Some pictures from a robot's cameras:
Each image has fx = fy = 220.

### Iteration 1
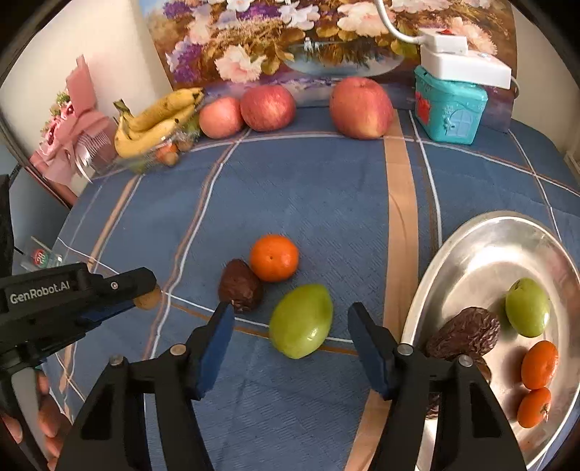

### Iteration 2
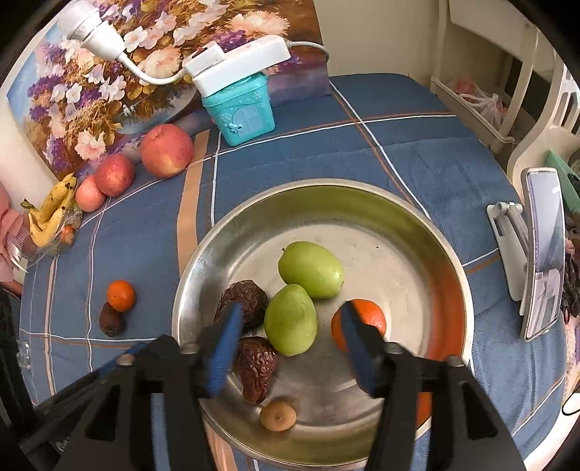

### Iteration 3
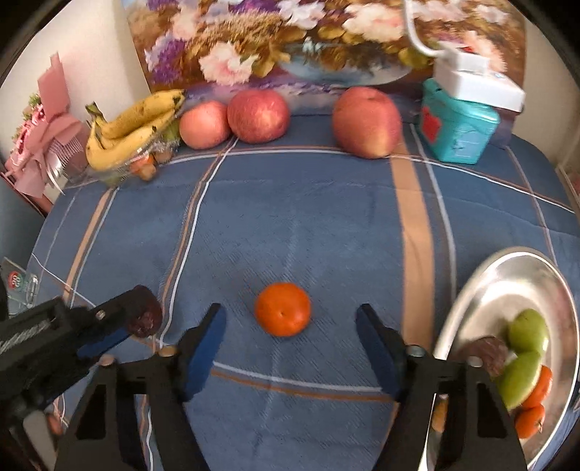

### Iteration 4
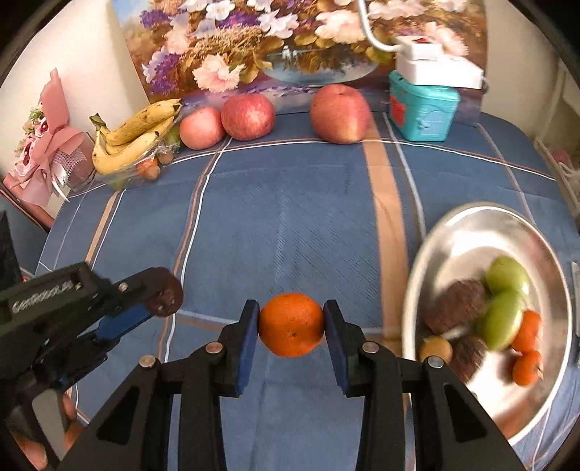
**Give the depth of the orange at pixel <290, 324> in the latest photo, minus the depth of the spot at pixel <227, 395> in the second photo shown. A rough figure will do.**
-4 centimetres

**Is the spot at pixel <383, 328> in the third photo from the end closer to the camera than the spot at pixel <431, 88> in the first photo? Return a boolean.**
true

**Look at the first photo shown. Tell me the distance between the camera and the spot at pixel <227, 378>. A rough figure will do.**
~15 centimetres

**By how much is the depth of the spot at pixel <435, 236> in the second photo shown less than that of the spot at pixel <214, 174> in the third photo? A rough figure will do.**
9 centimetres

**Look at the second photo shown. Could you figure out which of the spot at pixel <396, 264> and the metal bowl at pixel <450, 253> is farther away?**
the spot at pixel <396, 264>

